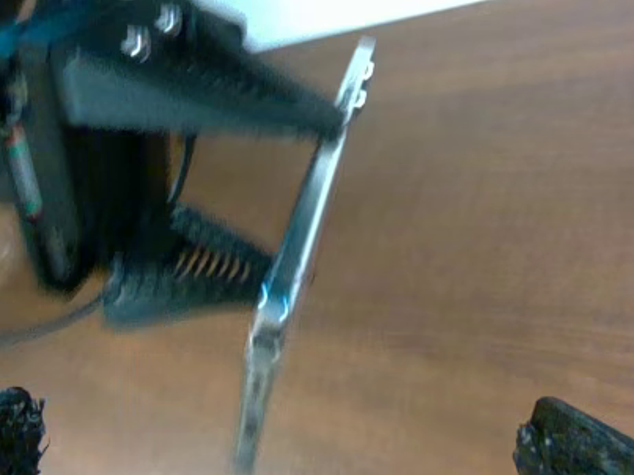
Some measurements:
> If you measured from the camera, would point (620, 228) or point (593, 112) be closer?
point (620, 228)
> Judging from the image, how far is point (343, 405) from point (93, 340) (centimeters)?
approximately 32.0 cm
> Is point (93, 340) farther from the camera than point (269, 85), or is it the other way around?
point (93, 340)
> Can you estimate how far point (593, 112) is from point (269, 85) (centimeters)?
approximately 36.1 cm
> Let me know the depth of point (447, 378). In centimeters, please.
approximately 34.8 cm
